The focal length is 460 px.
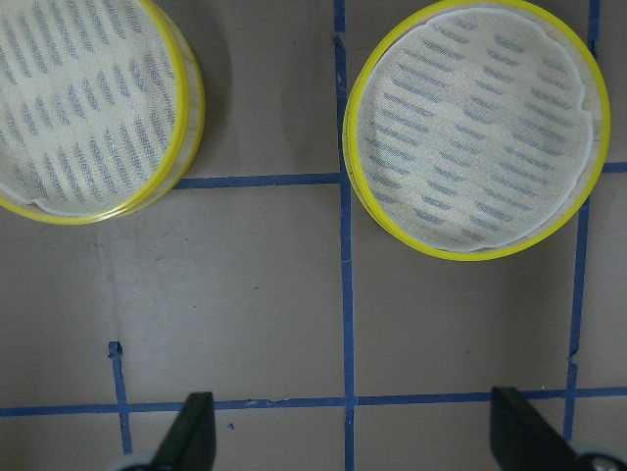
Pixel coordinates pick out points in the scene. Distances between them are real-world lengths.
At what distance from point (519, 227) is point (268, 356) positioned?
11.09 inches

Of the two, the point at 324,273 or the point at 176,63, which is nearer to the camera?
the point at 176,63

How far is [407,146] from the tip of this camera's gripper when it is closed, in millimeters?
304

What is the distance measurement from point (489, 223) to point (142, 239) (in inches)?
13.44

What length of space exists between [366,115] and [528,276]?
0.768ft

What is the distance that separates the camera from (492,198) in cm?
42.8

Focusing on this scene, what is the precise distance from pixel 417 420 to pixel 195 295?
274 mm

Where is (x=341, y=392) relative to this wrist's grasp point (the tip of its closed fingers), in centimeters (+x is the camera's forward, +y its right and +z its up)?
(32.9, 1.6, -11.0)

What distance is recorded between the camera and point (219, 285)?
470 mm

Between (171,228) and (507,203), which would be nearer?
(507,203)

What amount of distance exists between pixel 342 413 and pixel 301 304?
130mm

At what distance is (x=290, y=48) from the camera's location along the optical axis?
1.408 ft

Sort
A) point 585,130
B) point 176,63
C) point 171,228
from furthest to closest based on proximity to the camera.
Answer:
point 171,228 → point 585,130 → point 176,63

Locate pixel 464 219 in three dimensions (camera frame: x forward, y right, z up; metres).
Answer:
(0.431, 0.141, 0.015)

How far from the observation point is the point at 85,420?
49.7cm

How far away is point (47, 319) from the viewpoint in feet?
1.56

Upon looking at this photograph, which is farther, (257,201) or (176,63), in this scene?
(257,201)

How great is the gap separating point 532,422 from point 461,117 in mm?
342

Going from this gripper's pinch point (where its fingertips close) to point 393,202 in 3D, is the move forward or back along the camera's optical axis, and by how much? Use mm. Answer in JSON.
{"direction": "forward", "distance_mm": 268}

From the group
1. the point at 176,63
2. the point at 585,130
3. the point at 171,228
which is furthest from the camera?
the point at 171,228

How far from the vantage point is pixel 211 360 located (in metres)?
0.48

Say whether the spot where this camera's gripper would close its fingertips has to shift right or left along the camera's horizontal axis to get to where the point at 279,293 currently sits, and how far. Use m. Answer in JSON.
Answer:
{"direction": "left", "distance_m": 0.049}

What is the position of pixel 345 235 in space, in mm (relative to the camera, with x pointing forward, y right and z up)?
(461, 30, 0)

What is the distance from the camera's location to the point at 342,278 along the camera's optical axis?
0.47 m

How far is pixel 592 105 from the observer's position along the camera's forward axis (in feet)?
1.27

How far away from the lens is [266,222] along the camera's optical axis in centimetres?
45.8

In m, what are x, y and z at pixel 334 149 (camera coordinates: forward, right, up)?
(0.446, 0.019, 0.084)
